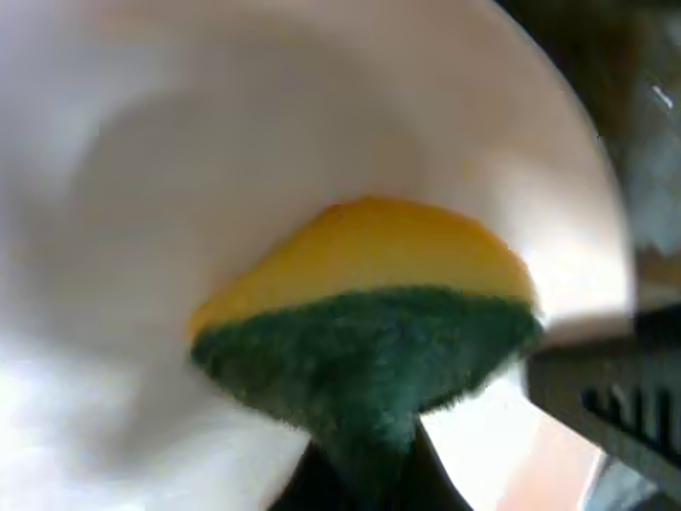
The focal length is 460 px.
<question>Estimate the camera's range to the plate at (131, 169). Spell it out.</question>
<answer>seventy-five millimetres</answer>
<question>At what distance from the camera does the spot at pixel (108, 276) appear? Spell it out.</question>
<answer>eighty millimetres</answer>
<question>Relative to the camera, is the spot at pixel (674, 111) nearer than the spot at pixel (190, 185)?</question>
<answer>nope</answer>
<question>How much is the distance from the spot at pixel (278, 196) to the plate at (131, 169)? Spell it out.</question>
<answer>twenty-five millimetres</answer>
<question>Is distance camera to the sponge at (368, 320) smaller than 50 millimetres?</question>
<answer>nope</answer>
